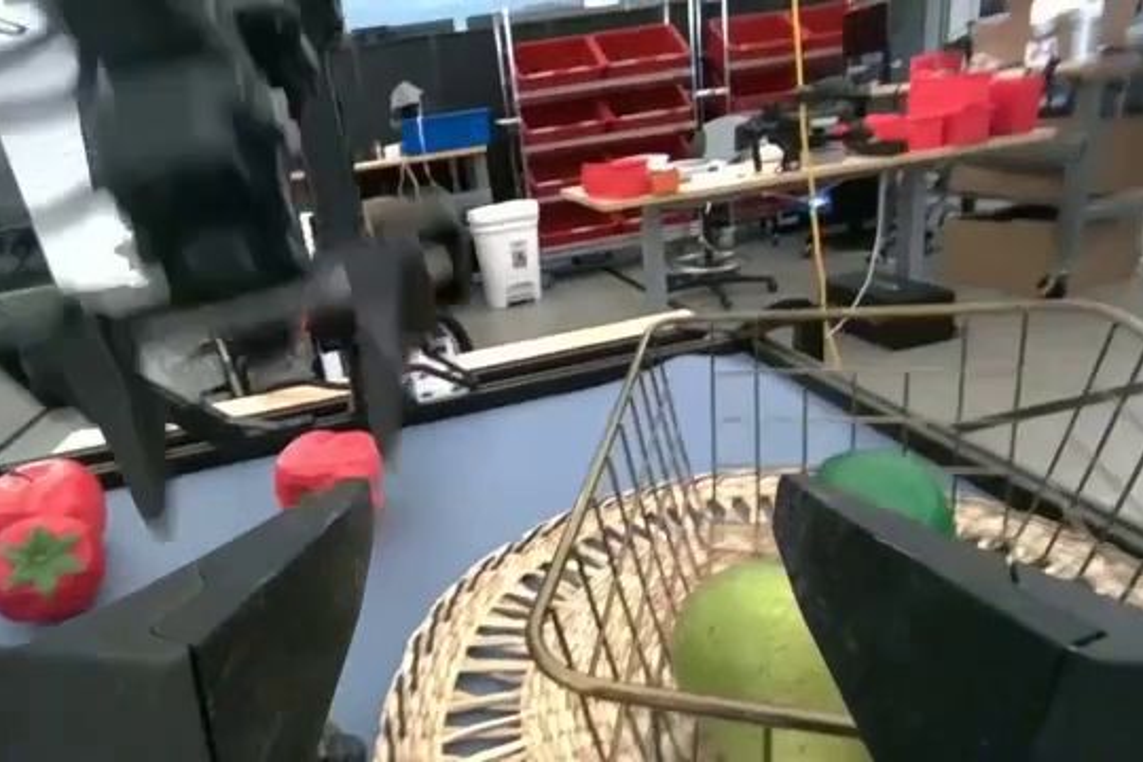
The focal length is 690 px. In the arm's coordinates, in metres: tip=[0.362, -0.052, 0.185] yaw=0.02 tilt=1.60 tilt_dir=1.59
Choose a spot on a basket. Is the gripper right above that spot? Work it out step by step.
Basket: pixel (676, 553)
Spot straight below the gripper: below the picture
Offset right in the picture ≈ 0.058 m
Offset up in the picture ≈ 0.238 m
Picture right, in the arm's axes = (cos(yaw), sin(yaw)) = (cos(0.02), sin(0.02)) = (1.000, 0.020)
Picture up, in the arm's axes = (-sin(yaw), cos(yaw)) = (-0.020, 1.000)
Move = offset right * picture right + offset up * picture up = 0.058 * (1.000, 0.020) + 0.238 * (-0.020, 1.000) = (0.053, 0.239) m
Target = tip + move = (0.362, -0.052) + (0.053, 0.239) = (0.415, 0.187) m
Distance to move = sqrt(0.053^2 + 0.239^2) = 0.245 m
Lined up (within 0.02 m)? 0.245 >= 0.02, so no
